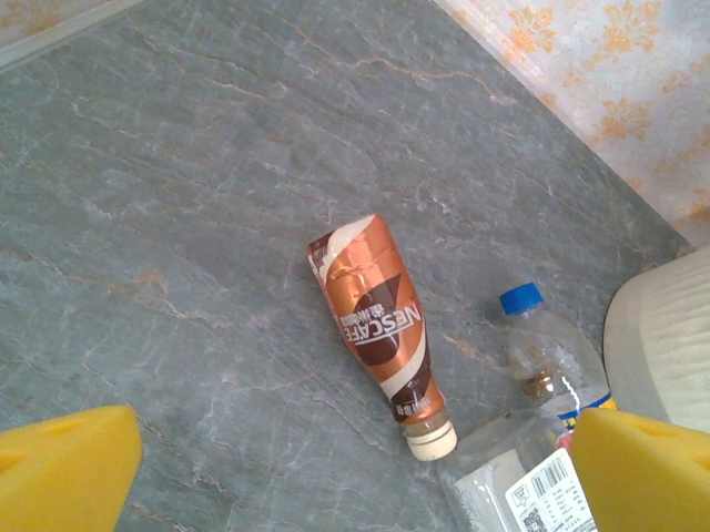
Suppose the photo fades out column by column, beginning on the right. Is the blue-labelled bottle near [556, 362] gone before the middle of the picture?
yes
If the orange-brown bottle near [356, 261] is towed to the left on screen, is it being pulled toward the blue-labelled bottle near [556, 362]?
no
